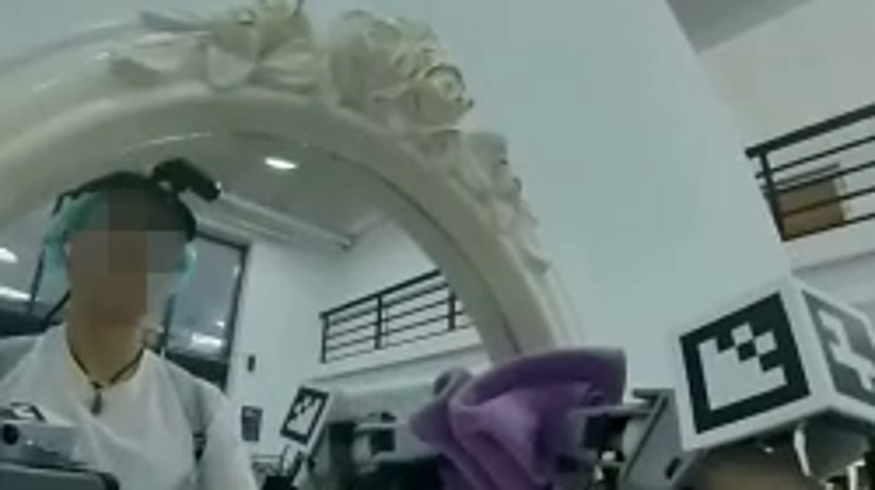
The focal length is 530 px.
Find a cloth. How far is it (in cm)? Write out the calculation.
Location: (498, 425)
Edge pixels: (456, 484), (624, 376)
Apparent span = sqrt((624 - 456)**2 + (484 - 376)**2) = 200 px
Real span ~ 13.3 cm
Depth = focal length * real span / apparent span = 530 * 13.3 / 200 = 35.2 cm
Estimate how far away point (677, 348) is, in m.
0.227
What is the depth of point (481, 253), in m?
0.365
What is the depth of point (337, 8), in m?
0.306
